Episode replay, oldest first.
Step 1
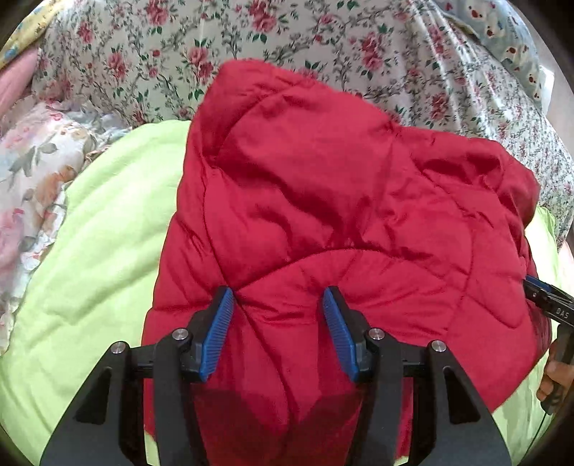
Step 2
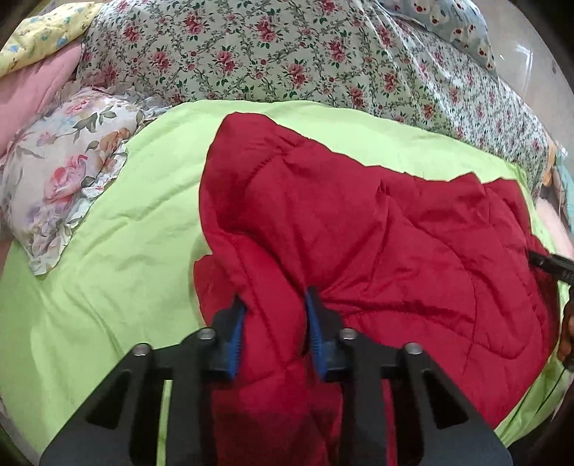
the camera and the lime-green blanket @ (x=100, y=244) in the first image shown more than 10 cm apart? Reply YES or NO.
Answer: YES
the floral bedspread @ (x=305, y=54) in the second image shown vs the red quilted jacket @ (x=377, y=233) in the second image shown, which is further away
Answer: The floral bedspread, by depth.
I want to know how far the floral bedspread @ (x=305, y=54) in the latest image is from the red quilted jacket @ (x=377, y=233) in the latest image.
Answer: ~40.2 cm
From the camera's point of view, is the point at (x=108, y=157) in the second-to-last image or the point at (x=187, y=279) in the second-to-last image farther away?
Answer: My answer is the point at (x=108, y=157) in the second-to-last image.
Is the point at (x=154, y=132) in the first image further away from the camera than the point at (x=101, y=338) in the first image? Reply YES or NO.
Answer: YES
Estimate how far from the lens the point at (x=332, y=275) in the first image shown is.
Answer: About 11.5 cm.
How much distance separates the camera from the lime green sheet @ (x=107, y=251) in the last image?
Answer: 21.7 cm, roughly.
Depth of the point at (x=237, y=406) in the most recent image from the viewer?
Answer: Somewhere near 8.0 cm.
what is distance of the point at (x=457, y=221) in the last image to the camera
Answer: It's roughly 15.7 cm from the lens.
